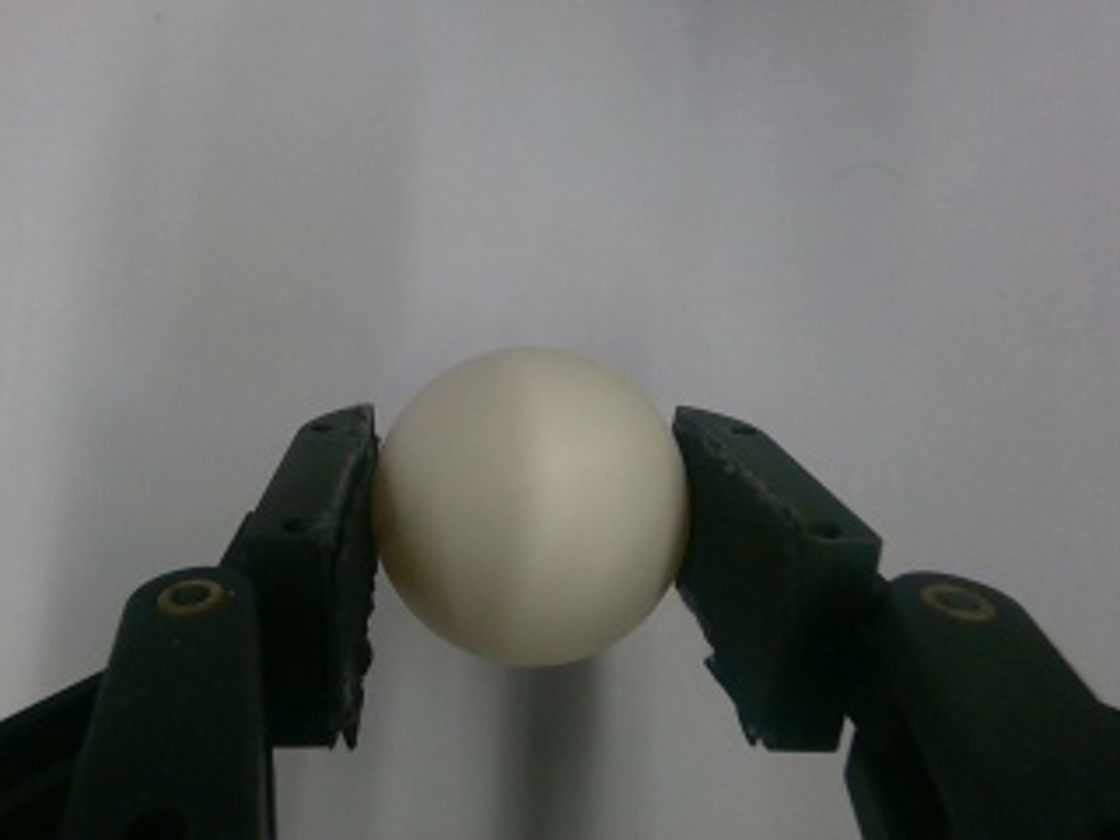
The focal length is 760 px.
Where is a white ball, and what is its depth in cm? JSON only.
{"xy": [526, 498], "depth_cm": 7.5}
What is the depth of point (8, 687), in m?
0.154
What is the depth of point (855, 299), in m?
0.146
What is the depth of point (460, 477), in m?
0.077
